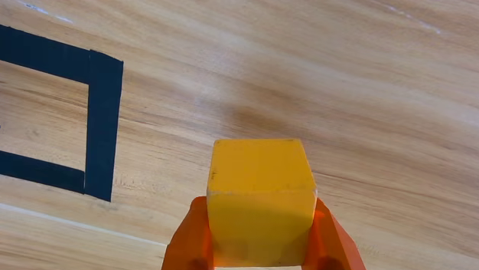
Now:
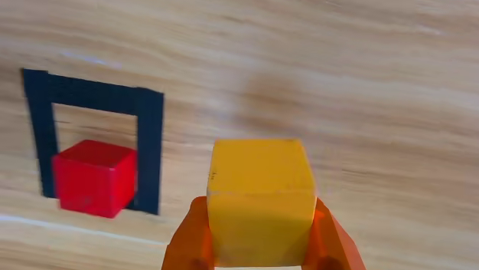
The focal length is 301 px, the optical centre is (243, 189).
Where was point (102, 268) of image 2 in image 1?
[43, 254]
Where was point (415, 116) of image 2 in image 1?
[400, 121]
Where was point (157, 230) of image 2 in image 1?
[109, 217]
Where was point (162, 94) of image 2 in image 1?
[122, 63]
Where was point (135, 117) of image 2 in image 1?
[86, 86]
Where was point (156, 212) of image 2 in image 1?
[108, 198]
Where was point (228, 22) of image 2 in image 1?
out of view
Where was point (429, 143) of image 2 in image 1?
[411, 152]
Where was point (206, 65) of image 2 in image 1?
[176, 34]
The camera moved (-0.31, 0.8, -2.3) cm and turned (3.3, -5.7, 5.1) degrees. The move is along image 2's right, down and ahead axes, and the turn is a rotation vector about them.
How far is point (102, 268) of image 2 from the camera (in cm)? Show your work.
Match in image 1: (43, 254)
Lens distortion: small
Corrected for the turn = (43, 254) rotated by (-3.3, 5.7, -5.1) degrees = (88, 284)
Shift in y = 284 - 268 = 16 px
Pixels from centre = 284 - 189 = 95 px
Depth = (focal length · move down - pixels from centre · move ahead) / shift = (301 · 0.8 - 95 · (-2.3)) / 16 = (240.8 - (-218.5)) / 16 = 459.3 / 16 = 28.7 cm
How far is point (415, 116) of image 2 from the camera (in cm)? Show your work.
Match in image 1: (400, 121)
Lens distortion: small
Corrected for the turn = (400, 121) rotated by (-3.3, 5.7, -5.1) degrees = (431, 120)
Shift in x = 431 - 415 = 16 px
Pixels from centre = 431 - 243 = 188 px
Depth = (focal length · move right - pixels from centre · move ahead) / shift = (301 · (-0.31) - 188 · (-2.3)) / 16 = (-93.31 - (-432.4)) / 16 = 339.09 / 16 = 21.2 cm
